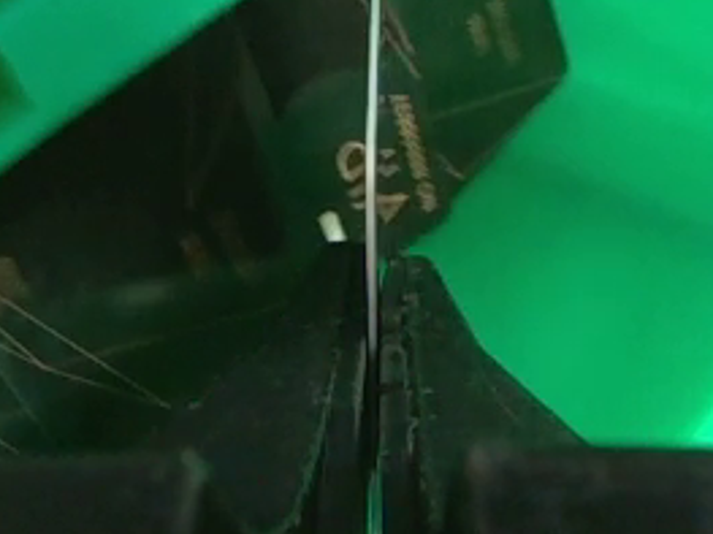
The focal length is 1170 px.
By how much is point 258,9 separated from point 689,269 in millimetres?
81

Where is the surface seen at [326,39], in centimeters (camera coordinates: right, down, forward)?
(-0.5, -3.7, 18.9)

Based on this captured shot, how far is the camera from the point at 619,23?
207 mm

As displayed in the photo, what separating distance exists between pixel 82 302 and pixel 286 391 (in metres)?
0.09

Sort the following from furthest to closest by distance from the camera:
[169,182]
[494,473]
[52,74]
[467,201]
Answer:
[467,201]
[169,182]
[52,74]
[494,473]

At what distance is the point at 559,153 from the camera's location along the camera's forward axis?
0.22 metres

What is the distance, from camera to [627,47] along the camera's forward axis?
0.690 feet

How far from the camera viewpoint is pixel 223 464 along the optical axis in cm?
8.5

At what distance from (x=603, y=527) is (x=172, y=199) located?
153 millimetres

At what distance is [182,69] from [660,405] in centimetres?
8.7

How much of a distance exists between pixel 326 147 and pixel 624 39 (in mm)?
59

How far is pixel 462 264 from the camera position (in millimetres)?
207

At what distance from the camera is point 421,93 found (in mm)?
206

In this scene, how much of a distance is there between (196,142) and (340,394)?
8.9 centimetres

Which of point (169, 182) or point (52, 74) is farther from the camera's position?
point (169, 182)

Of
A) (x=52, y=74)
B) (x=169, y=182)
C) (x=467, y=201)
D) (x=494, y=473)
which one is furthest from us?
(x=467, y=201)

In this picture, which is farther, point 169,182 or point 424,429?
point 169,182

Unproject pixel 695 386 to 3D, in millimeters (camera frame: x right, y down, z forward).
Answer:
(50, 17, 175)

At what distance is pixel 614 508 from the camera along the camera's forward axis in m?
0.03

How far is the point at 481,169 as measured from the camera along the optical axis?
22.1cm

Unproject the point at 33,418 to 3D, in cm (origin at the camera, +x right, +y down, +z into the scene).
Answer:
(-4.8, 2.2, 18.0)

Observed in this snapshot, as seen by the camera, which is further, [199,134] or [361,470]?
[199,134]

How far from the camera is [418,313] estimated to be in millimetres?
122
